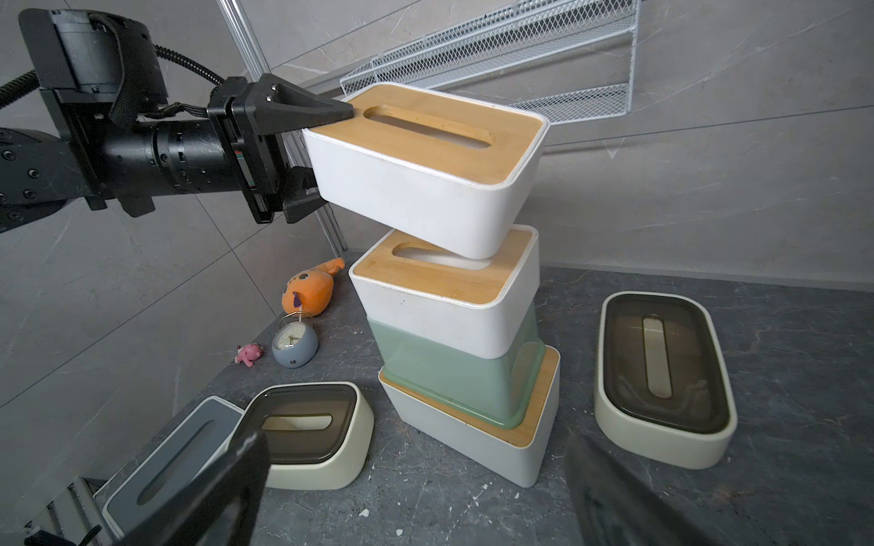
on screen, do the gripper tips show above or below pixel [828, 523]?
In the shot, the gripper tips are above pixel [828, 523].
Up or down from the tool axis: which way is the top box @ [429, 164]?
You'd move up.
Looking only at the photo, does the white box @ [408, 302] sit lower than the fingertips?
No.
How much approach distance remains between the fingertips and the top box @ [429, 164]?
The top box @ [429, 164]: 152 mm.
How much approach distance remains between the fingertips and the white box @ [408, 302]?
The white box @ [408, 302]: 192 mm.
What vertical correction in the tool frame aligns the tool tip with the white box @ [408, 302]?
It's 68 mm down.
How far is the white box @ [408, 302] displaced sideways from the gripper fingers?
For the white box @ [408, 302]: 15 mm left.
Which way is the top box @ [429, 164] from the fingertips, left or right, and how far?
Around 4 mm right.
